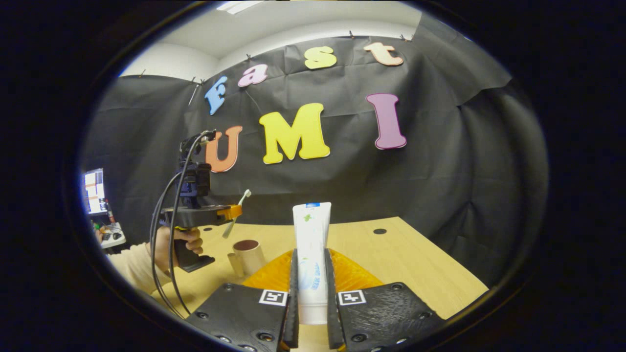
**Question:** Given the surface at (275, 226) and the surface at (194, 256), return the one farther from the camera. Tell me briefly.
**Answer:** Looks like the surface at (275, 226).

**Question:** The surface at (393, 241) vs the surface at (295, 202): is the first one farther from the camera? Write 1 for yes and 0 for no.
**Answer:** 0

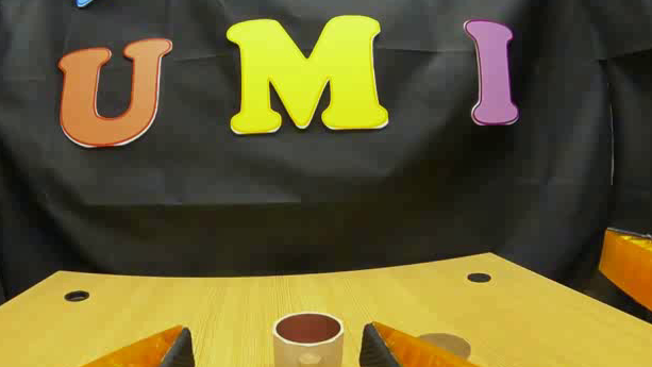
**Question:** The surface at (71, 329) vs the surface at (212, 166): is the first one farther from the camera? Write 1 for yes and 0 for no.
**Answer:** 0

